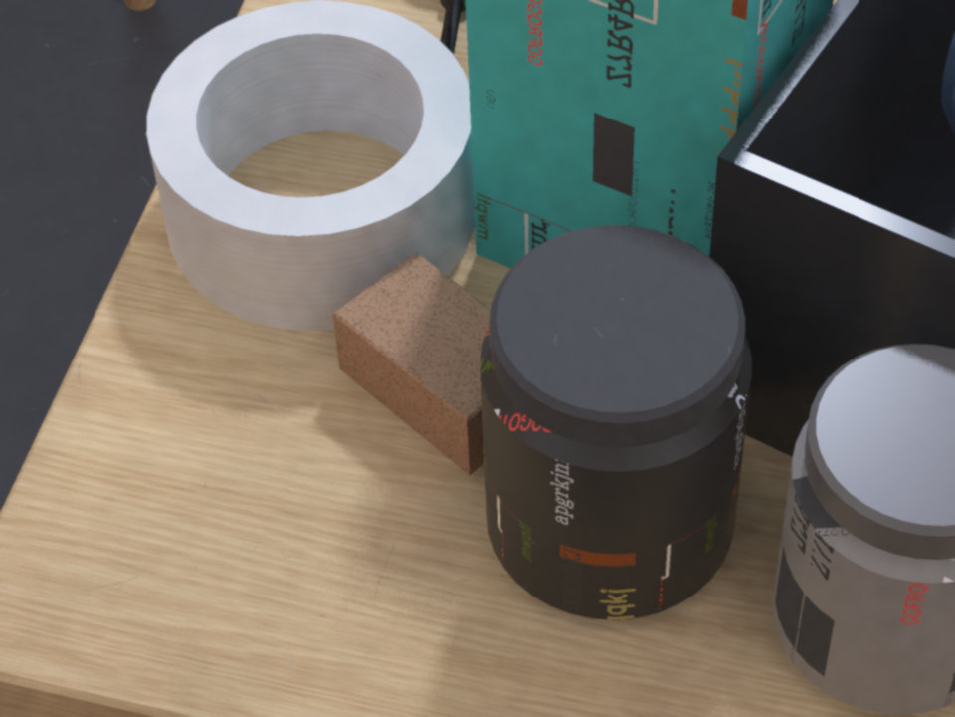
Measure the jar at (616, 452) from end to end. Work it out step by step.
Actual size ≈ 12.0 cm
Edges: (616, 225), (616, 619)
Apparent size = 619 − 225 = 394 px
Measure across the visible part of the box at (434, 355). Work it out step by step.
Actual size ≈ 4.6 cm
Edges: (390, 410), (479, 301)
Apparent size = √((479 − 390)² + (410 − 301)²) = 141 px
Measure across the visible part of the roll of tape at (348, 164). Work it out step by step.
Actual size ≈ 10.3 cm
Edges: (156, 172), (471, 159)
Apparent size = √((471 − 156)² + (172 − 159)²) = 315 px
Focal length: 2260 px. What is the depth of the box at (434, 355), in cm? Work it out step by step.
Depth = focal length × actual size / apparent size = 2260 × 4.6 / 141 = 73.7 cm
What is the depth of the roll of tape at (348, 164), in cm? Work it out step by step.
Depth = focal length × actual size / apparent size = 2260 × 10.3 / 315 = 73.9 cm
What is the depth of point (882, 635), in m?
0.623
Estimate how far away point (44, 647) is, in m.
0.683
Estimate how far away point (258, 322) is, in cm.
75.8
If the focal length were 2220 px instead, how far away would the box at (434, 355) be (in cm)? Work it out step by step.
Depth = focal length × actual size / apparent size = 2220 × 4.6 / 141 = 72.4 cm
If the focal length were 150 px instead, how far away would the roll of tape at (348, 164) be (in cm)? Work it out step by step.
Depth = focal length × actual size / apparent size = 150 × 10.3 / 315 = 4.9 cm
